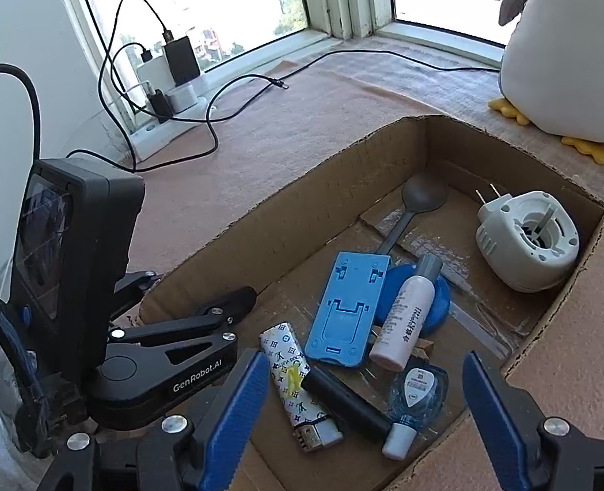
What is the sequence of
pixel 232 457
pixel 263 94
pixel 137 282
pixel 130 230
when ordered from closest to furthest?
pixel 232 457, pixel 130 230, pixel 137 282, pixel 263 94

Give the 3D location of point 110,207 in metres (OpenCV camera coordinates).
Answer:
(-0.071, -0.014, 0.117)

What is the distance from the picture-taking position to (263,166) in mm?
362

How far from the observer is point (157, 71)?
0.426 m

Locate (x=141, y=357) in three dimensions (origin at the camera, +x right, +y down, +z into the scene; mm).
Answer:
(-76, 50, 148)

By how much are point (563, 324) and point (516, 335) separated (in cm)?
4.0

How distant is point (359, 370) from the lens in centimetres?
19.8

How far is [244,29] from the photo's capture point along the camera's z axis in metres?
0.529

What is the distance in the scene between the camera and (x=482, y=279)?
213 mm

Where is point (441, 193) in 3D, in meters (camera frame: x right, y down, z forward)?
(0.107, -0.042, 0.260)

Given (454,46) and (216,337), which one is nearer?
(216,337)

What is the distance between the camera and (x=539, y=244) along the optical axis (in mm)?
188

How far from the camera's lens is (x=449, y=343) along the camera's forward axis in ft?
0.641

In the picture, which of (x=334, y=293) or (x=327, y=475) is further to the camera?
(x=334, y=293)

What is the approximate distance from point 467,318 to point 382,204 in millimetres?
116

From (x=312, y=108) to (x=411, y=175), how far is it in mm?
190

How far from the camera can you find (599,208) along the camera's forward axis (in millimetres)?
159

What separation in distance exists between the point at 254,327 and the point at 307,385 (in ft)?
0.215

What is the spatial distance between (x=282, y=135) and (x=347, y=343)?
0.886ft

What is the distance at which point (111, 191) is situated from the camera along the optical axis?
116mm

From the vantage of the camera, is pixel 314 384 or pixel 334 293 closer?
pixel 314 384

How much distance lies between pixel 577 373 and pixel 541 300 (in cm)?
5.5

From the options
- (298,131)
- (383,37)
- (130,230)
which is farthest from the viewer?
(383,37)
